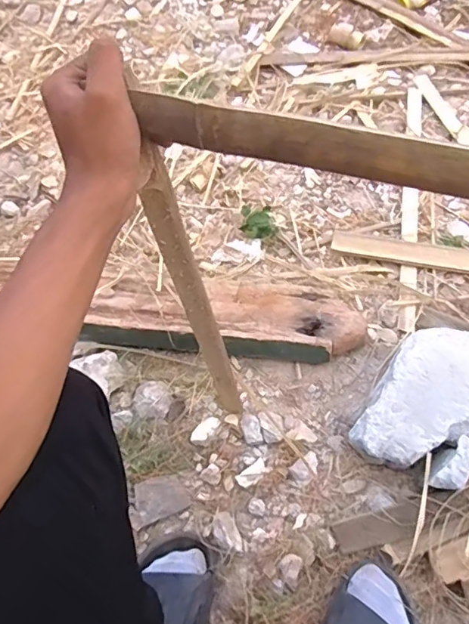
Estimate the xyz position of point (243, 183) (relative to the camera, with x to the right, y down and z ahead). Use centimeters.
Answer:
(1.7, -24.0, 94.4)

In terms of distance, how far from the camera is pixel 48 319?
325mm

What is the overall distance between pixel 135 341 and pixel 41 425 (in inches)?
17.88

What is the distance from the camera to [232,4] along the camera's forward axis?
1.196 m

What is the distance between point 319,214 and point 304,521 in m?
0.509

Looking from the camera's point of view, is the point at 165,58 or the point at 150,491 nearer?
the point at 150,491

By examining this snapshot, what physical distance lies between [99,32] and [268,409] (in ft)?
3.313

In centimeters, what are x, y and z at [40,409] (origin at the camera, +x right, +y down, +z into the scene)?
(-12.0, 6.0, 32.8)

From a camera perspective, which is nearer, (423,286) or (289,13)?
(423,286)

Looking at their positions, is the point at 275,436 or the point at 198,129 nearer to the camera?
the point at 198,129

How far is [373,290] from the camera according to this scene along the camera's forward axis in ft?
2.723

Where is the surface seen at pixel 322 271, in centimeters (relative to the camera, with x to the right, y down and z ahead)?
(14.7, -6.8, 84.5)

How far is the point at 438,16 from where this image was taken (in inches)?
43.21

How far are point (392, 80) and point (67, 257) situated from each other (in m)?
0.912

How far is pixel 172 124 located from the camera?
341mm

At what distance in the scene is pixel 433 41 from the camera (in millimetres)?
1056

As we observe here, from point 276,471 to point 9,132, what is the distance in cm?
85.9

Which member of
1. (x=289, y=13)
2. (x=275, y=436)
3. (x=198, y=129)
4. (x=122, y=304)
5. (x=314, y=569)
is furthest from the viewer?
(x=289, y=13)

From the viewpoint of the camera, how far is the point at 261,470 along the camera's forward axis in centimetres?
71.1

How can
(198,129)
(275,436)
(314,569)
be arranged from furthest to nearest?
(275,436), (314,569), (198,129)

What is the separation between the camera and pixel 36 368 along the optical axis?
1.057 ft

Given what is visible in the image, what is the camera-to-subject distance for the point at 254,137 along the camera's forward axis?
327 mm

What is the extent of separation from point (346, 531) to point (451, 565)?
127 mm
